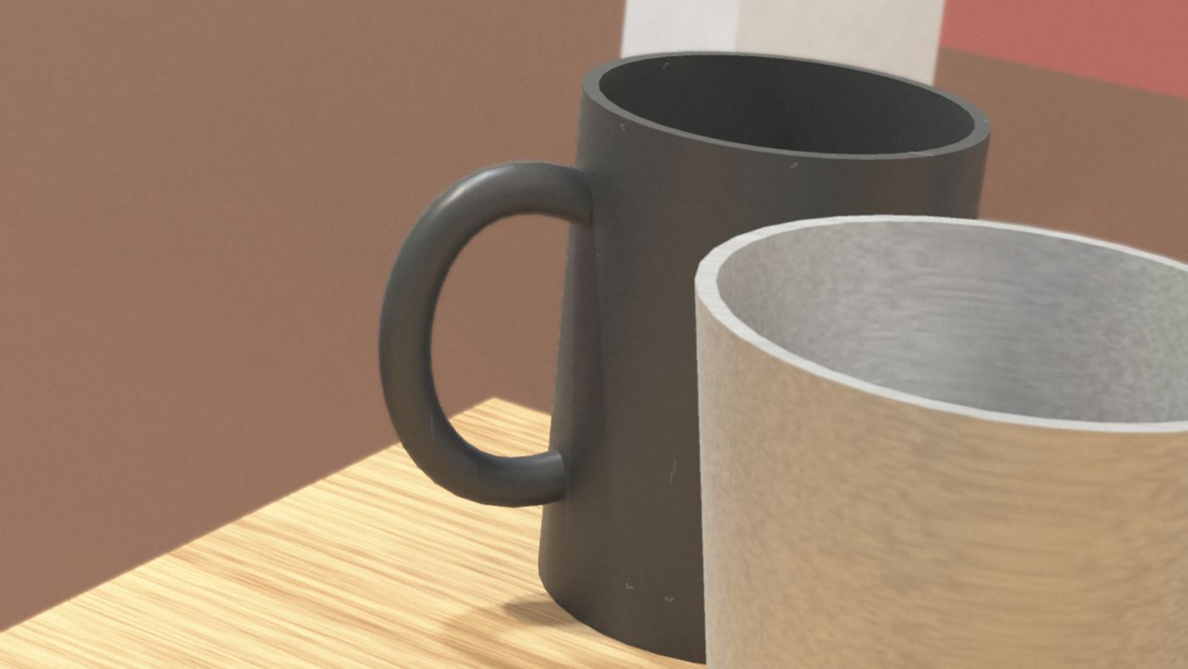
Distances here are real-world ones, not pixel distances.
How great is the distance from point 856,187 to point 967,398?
4.9 centimetres

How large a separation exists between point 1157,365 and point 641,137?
0.103m

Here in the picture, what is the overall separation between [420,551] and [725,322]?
0.171 meters

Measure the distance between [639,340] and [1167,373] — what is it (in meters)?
0.102

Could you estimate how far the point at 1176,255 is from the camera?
3806 mm

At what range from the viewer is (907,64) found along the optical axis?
308.0 cm

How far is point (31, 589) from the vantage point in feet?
7.797

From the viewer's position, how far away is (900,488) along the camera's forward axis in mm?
317

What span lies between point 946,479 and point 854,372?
78 mm

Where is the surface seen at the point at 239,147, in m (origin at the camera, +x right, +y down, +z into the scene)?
(-0.564, -0.298, 3.893)

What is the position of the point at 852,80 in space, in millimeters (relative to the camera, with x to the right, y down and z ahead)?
(52, -51, 489)

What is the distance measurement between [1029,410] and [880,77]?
0.368 feet

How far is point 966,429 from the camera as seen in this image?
1.017 feet

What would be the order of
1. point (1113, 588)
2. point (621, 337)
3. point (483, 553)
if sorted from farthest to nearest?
1. point (483, 553)
2. point (621, 337)
3. point (1113, 588)

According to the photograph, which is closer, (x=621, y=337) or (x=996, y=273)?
(x=996, y=273)

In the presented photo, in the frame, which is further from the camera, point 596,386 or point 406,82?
point 406,82

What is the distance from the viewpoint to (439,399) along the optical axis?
294.8cm

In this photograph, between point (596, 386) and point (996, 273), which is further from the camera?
point (596, 386)

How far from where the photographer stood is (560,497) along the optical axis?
18.46 inches

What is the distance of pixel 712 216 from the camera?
1.405ft

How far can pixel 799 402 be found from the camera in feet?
1.056

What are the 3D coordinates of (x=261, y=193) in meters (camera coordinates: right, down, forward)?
(-0.499, -0.212, 3.672)

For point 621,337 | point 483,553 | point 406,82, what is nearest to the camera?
point 621,337
